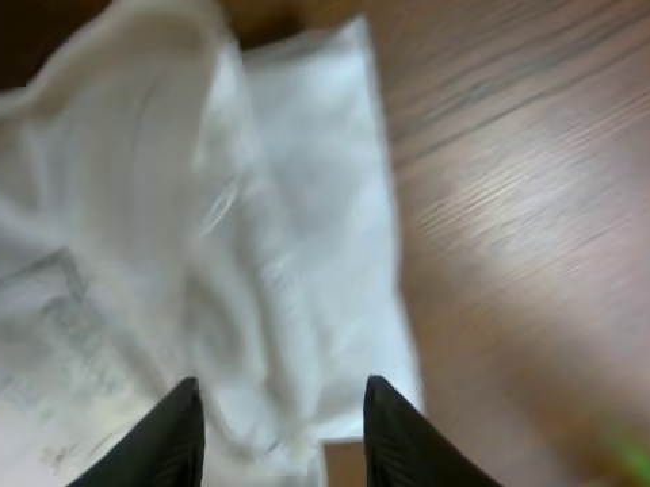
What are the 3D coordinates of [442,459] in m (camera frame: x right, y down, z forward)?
(0.016, 0.030, 0.062)

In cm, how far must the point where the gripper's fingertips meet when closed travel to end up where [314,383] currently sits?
9.7

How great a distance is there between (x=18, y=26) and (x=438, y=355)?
0.20 meters

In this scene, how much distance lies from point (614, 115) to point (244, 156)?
0.485ft

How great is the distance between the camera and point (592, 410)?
0.25m

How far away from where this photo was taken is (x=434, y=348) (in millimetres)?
203

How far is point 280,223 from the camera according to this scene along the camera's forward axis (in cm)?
15.8

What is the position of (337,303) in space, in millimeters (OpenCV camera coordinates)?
(5, 24, 178)

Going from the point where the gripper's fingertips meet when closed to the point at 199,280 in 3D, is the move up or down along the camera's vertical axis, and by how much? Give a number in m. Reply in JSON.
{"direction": "up", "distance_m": 0.020}

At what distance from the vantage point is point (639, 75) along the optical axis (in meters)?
0.18

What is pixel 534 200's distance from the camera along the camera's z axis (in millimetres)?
188

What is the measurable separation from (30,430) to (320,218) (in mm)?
142

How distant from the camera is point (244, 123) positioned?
0.470 ft

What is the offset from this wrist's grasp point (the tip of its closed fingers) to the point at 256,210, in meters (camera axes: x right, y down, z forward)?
(-0.015, -0.046, 0.059)

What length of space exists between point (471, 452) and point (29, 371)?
0.701ft

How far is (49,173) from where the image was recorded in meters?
0.13

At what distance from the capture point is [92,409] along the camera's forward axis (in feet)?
0.54

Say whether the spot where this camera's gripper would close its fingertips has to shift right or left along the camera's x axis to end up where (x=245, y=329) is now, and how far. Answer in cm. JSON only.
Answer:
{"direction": "left", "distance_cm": 2.2}

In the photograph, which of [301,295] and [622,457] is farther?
[622,457]

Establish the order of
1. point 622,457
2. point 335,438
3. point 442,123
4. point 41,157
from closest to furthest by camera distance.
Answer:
point 41,157
point 442,123
point 335,438
point 622,457

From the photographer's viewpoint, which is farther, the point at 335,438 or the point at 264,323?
the point at 335,438

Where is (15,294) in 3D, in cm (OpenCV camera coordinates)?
(-10.6, 1.7, 14.1)

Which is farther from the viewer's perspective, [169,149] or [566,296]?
[566,296]

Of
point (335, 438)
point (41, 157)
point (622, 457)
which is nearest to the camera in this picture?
point (41, 157)

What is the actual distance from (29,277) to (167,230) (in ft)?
0.16

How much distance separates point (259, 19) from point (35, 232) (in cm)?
9.9

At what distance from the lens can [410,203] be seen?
0.17 metres
